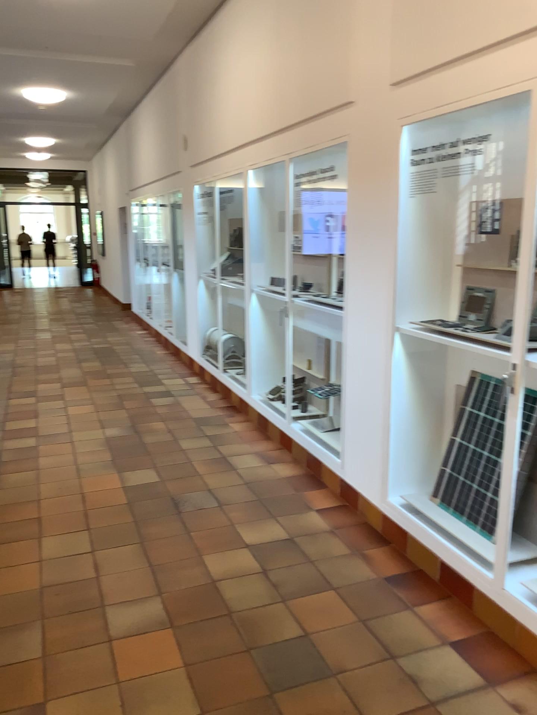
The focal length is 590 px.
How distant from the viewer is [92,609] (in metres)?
2.58

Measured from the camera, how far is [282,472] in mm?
4062

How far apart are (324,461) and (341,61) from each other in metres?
2.42

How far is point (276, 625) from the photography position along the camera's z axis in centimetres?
248

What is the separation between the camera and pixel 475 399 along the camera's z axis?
116 inches

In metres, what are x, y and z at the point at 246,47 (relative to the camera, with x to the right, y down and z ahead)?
(-0.16, -2.31, 4.52)

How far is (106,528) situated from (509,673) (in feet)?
6.89

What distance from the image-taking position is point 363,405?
3354mm

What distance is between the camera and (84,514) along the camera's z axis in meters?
3.44

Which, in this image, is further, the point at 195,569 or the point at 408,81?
the point at 195,569

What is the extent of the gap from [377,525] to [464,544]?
624 mm

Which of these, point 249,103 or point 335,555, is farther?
point 249,103

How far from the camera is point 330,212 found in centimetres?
450

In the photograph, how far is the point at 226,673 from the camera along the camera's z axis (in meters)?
2.21

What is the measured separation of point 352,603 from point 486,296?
1.54 meters

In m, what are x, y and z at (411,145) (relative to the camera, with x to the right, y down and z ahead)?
(0.73, -1.04, 3.01)

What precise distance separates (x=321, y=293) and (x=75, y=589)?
2.65 metres

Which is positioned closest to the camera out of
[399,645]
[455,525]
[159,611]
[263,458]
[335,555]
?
[399,645]

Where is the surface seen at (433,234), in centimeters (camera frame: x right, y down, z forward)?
(88, -61, 315)

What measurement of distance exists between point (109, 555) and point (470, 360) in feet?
6.77

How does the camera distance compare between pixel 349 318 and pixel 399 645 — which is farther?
pixel 349 318

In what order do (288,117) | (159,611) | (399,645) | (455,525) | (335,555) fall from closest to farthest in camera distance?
1. (399,645)
2. (159,611)
3. (455,525)
4. (335,555)
5. (288,117)

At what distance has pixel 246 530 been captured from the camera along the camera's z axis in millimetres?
3273
